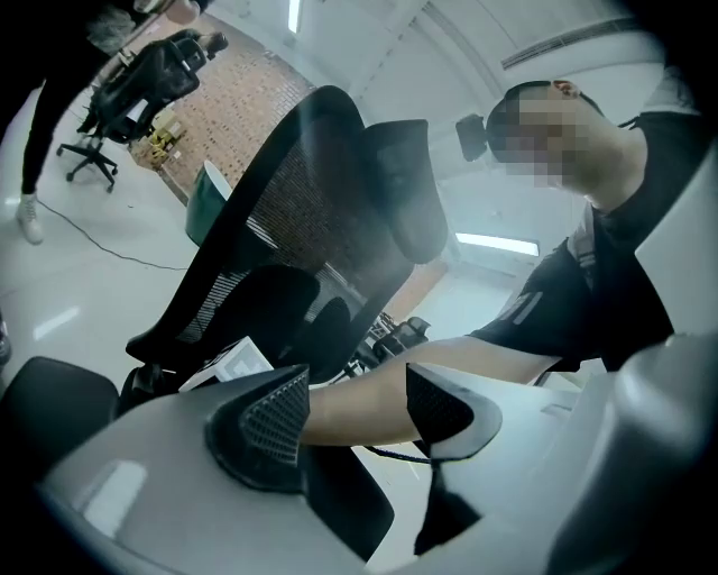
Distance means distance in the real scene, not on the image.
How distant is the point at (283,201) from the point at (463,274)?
136.1in

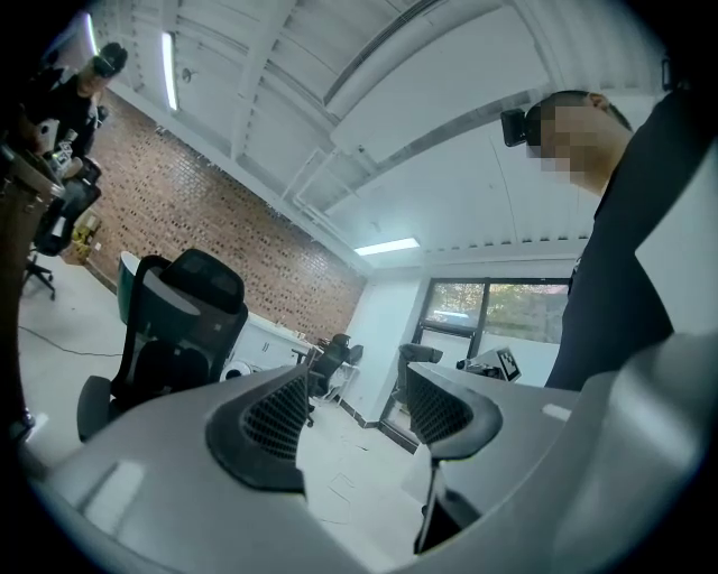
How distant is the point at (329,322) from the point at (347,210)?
82.9in

